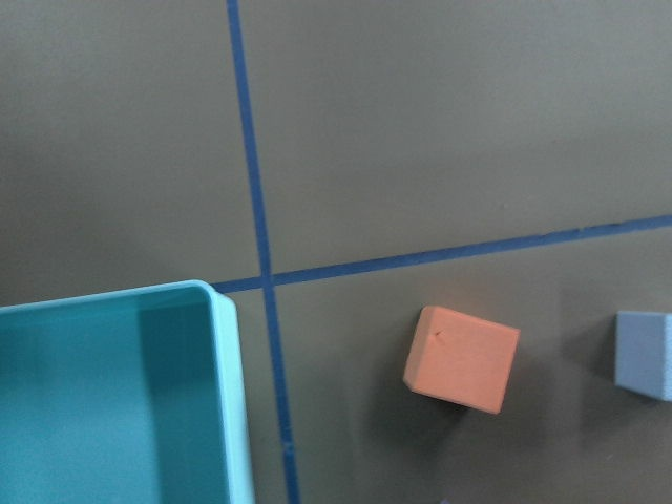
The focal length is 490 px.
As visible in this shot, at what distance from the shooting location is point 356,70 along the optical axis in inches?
16.80

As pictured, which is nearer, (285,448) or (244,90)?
(285,448)

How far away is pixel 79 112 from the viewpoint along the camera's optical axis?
42.2 cm

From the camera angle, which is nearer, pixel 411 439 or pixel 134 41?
pixel 411 439

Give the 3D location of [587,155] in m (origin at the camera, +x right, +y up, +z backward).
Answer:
(0.217, 0.086, -0.421)

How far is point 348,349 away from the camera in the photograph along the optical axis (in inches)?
15.96

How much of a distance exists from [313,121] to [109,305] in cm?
22.0

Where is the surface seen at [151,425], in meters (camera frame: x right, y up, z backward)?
(-0.151, -0.139, -0.398)

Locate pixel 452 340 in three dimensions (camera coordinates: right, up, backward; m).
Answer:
(0.083, -0.061, -0.350)

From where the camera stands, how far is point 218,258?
1.350 feet

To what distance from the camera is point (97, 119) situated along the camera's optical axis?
0.422 metres

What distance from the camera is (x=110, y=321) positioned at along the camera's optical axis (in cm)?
40.5

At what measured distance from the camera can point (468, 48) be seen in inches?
16.91

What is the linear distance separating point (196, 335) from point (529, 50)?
14.89 inches

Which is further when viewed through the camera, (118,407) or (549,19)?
(549,19)

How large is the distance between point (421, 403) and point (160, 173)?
0.960ft

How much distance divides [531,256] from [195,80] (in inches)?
12.84

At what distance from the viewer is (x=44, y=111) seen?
42.2 centimetres

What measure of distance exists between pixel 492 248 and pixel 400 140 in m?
0.121

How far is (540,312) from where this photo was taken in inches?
16.10

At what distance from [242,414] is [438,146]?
0.273 metres
